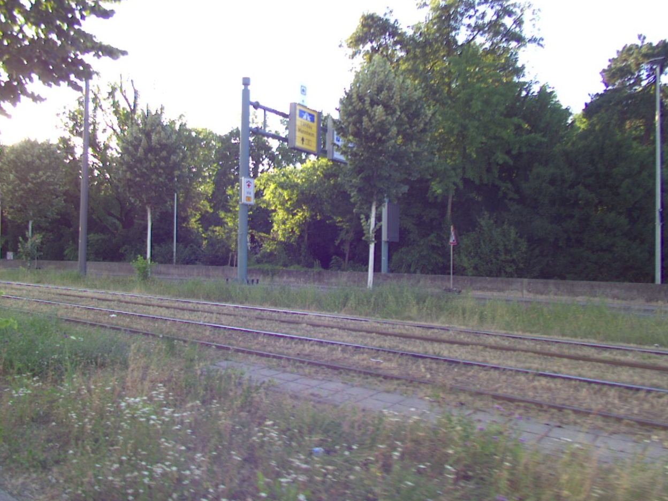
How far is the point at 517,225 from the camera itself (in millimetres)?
25692

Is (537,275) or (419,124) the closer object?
(419,124)

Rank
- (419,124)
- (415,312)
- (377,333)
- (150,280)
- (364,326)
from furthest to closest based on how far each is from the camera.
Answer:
(150,280) > (419,124) > (415,312) > (364,326) > (377,333)

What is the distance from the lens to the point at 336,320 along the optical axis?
454 inches

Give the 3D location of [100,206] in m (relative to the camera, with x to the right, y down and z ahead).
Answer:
(-19.65, -3.56, 42.75)

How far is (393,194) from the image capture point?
623 inches

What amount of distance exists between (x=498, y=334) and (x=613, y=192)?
1656cm

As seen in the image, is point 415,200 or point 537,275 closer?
point 537,275

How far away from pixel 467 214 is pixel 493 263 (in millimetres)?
6225

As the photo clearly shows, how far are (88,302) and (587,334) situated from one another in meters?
11.5

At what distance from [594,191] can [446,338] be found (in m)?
17.6

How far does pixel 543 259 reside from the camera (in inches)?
1003

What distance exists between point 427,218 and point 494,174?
3802 mm

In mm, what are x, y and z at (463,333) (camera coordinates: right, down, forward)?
(2295, 1464, 10135)

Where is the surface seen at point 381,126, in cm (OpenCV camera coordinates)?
(123, -318, 1437)

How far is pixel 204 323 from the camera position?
1008 cm

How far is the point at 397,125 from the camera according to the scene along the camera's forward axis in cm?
1484

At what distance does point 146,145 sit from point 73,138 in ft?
102

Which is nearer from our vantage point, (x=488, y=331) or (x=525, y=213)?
(x=488, y=331)

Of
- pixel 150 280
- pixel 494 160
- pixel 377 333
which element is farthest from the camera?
pixel 494 160

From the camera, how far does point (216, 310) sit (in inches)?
499

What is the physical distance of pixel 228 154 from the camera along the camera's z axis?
74.3 metres

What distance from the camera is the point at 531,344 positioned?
30.9 feet
